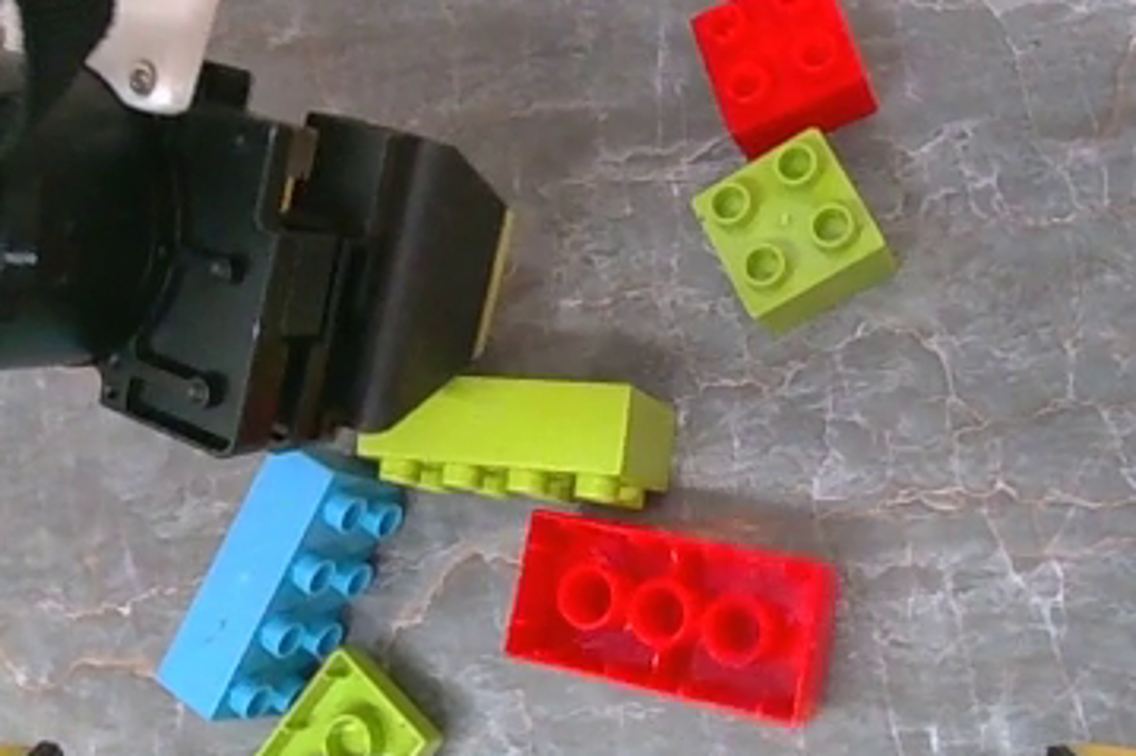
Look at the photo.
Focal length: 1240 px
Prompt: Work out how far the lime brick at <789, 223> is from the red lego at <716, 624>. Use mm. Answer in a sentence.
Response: A string stretched from the lime brick at <789, 223> to the red lego at <716, 624> would measure 85 mm.

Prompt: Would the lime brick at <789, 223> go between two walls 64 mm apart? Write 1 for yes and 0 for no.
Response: 1

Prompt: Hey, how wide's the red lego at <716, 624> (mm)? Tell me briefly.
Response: The red lego at <716, 624> has a width of 31 mm.

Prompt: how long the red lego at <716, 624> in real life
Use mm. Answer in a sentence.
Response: In the real world, the longest dimension of the red lego at <716, 624> is about 65 mm.

